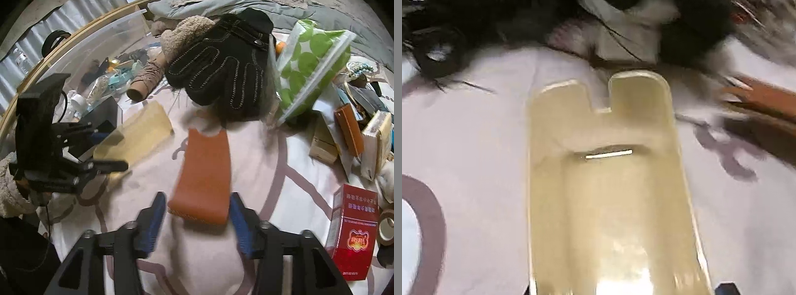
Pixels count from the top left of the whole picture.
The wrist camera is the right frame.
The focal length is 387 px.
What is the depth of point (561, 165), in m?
0.15
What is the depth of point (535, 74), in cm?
19.0
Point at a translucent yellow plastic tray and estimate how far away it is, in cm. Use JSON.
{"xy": [617, 244], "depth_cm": 13.5}
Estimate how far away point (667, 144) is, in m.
0.14
